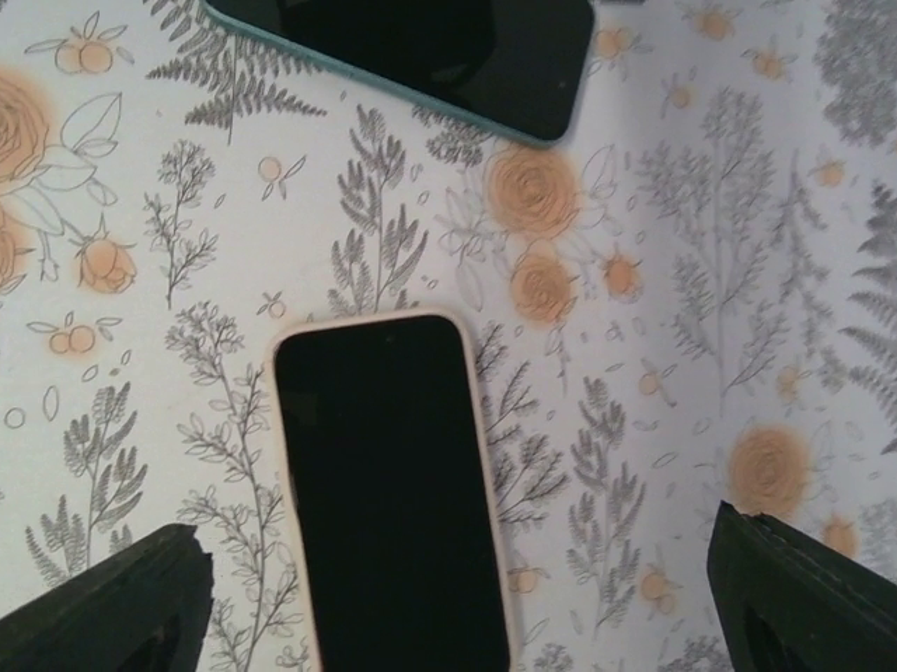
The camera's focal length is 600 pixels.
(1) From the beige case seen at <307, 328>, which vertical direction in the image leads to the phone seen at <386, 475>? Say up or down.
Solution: down
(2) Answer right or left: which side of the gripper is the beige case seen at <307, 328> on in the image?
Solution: left
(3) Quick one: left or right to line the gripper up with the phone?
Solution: left
